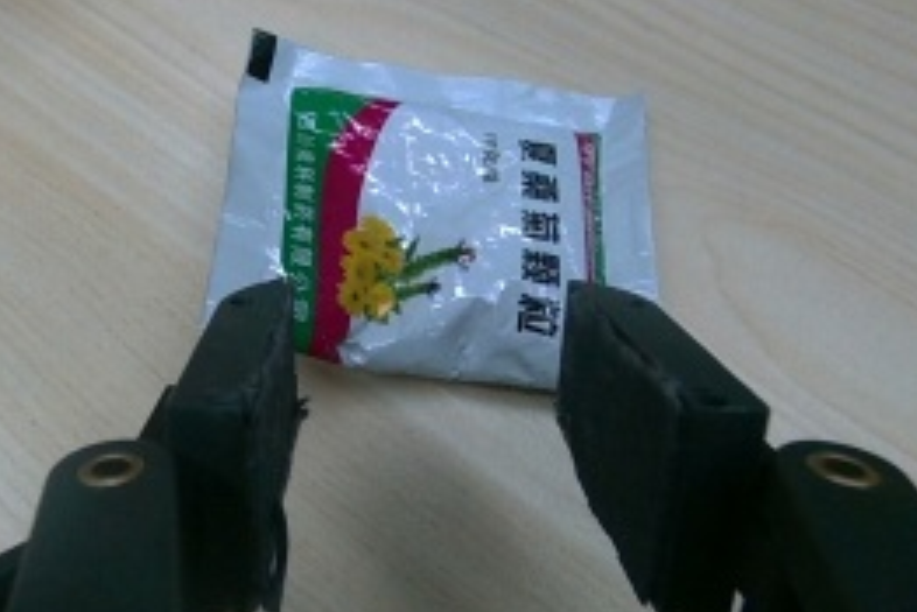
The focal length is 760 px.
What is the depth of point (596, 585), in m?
0.120
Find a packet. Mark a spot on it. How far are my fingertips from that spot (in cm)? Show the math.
Where the fingertips would meet: pixel (422, 334), depth ≈ 11.2 cm
Packet: pixel (432, 194), depth ≈ 13.8 cm
Forward = object depth - fingertip depth = 13.8 - 11.2 = 2.6 cm
Right of the fingertips ≈ 0.4 cm
Down from the fingertips ≈ -2.4 cm
Distance = sqrt(forward^2 + right^2 + down^2) = sqrt(2.6^2 + 0.4^2 + (-2.4)^2) = 3.6 cm
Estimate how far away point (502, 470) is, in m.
0.128
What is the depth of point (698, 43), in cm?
17.4
